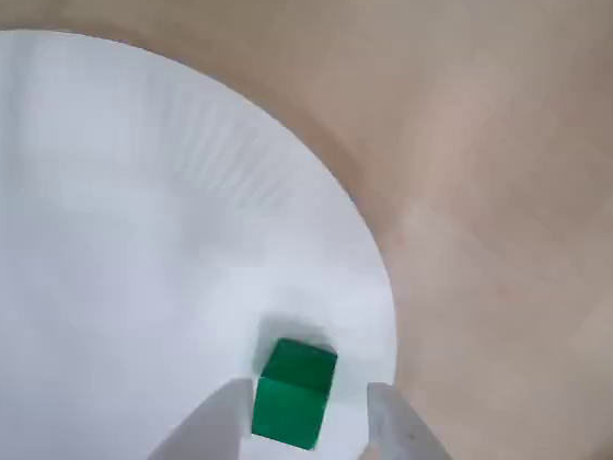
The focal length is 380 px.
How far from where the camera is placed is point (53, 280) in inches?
4.44

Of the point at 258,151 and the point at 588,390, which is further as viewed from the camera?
the point at 588,390

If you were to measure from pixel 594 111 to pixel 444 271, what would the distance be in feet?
0.225

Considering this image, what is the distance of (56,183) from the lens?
106mm

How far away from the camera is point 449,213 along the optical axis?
13.5 centimetres

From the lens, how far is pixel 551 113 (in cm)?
13.1

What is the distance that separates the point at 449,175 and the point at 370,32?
0.051 metres

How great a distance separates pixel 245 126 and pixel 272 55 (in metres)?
0.021

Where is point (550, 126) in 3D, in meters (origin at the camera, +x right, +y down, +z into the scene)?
(0.078, -0.033, 0.133)

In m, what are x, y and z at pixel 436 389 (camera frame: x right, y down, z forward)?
(0.053, 0.065, 0.156)

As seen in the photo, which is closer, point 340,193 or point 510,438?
point 340,193

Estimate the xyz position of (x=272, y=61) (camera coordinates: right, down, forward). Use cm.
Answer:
(-1.0, -4.8, 11.1)

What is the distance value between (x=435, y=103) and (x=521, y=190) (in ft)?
0.144

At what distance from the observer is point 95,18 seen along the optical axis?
100 mm

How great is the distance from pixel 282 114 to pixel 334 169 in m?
0.023

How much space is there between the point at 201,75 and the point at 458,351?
134 millimetres

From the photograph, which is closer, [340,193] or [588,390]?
[340,193]

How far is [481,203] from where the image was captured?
5.38 inches

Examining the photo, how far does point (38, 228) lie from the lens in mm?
108

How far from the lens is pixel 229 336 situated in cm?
13.1

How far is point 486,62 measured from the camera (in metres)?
0.124
